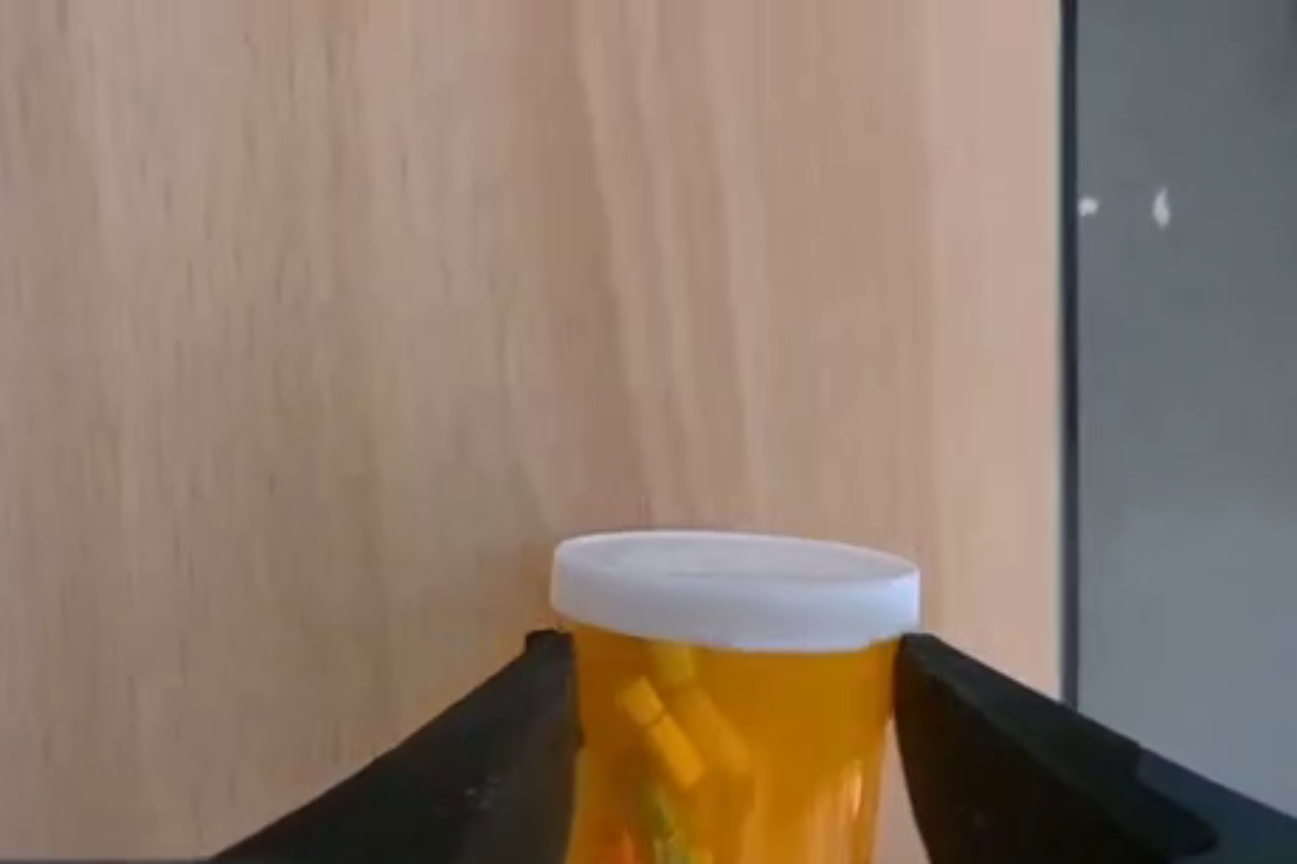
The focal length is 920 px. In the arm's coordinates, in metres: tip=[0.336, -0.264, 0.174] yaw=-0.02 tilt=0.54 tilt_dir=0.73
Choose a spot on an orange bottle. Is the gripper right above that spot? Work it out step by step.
Orange bottle: at (732, 761)
Going straight down, the gripper lands at: (749, 665)
Offset right in the picture ≈ -0.008 m
Offset up in the picture ≈ -0.007 m
Picture right, in the arm's axes = (cos(yaw), sin(yaw)) = (cos(-0.02), sin(-0.02)) = (1.000, -0.020)
Picture up, in the arm's axes = (-sin(yaw), cos(yaw)) = (0.020, 1.000)
Move = offset right × picture right + offset up × picture up = -0.008 × (1.000, -0.020) + (-0.007) × (0.020, 1.000) = (-0.008, -0.007) m
New position = tip + move = (0.336, -0.264) + (-0.008, -0.007) = (0.328, -0.271) m
Length of the move = √((-0.008)² + (-0.007)²) = 0.011 m
Lined up (within 0.02 m)? 0.011 < 0.02, so yes
